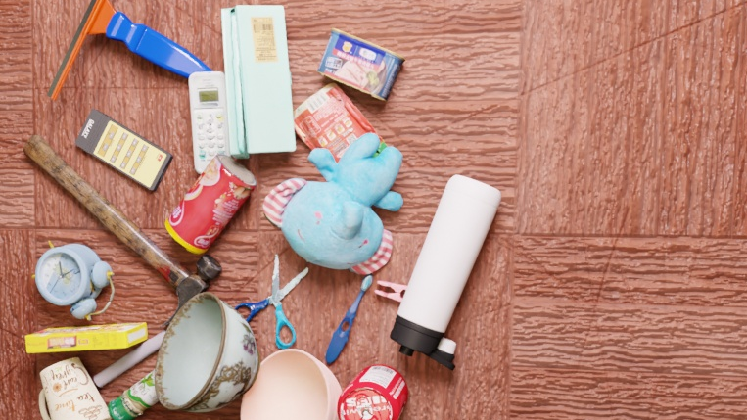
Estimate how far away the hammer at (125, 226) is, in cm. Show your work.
Opposite edges: (32, 136), (194, 295)
Real size across the line of sight ≈ 31.5 cm
Size in pixels = √((194 - 32)² + (295 - 136)²) = 227 px
Focal length ≈ 900 px
Distance = focal length · real size / size in pixels = 900 · 31.5 / 227 = 124.9 cm
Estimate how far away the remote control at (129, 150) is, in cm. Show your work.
Opposite edges: (83, 125), (163, 174)
Real size across the line of sight ≈ 12.9 cm
Size in pixels = √((163 - 83)² + (174 - 125)²) = 94 px
Distance = focal length · real size / size in pixels = 900 · 12.9 / 94 = 123.5 cm
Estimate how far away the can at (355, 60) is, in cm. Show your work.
Opposite edges: (325, 49), (395, 79)
Real size across the line of sight ≈ 9.5 cm
Size in pixels = √((395 - 325)² + (79 - 49)²) = 76 px
Distance = focal length · real size / size in pixels = 900 · 9.5 / 76 = 112.5 cm
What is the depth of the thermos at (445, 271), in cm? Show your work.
Opposite edges: (470, 177), (421, 352)
Real size across the line of sight ≈ 22.7 cm
Size in pixels = √((470 - 421)² + (352 - 177)²) = 182 px
Distance = focal length · real size / size in pixels = 900 · 22.7 / 182 = 112.3 cm
